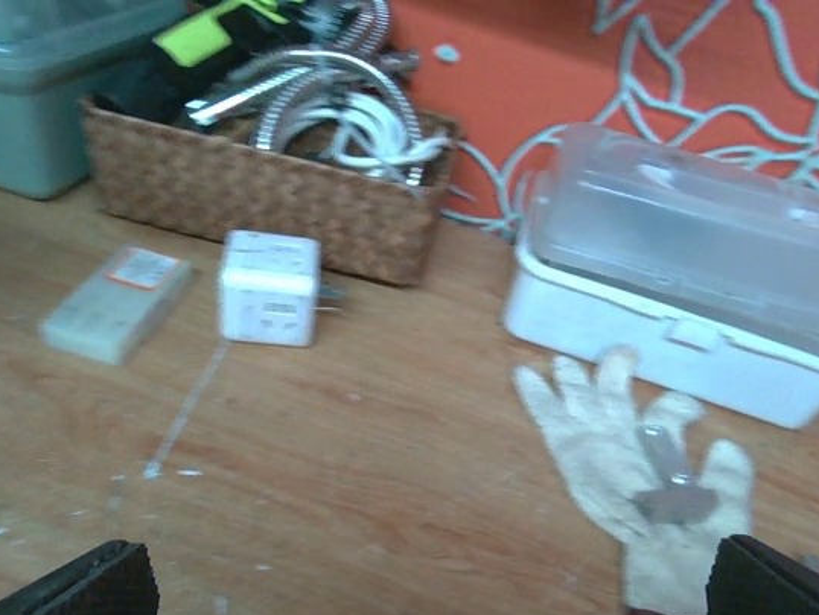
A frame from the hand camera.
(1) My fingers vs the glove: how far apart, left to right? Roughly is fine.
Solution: 106 mm to the right
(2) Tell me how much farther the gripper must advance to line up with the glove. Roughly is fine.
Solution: Approximately 276 mm
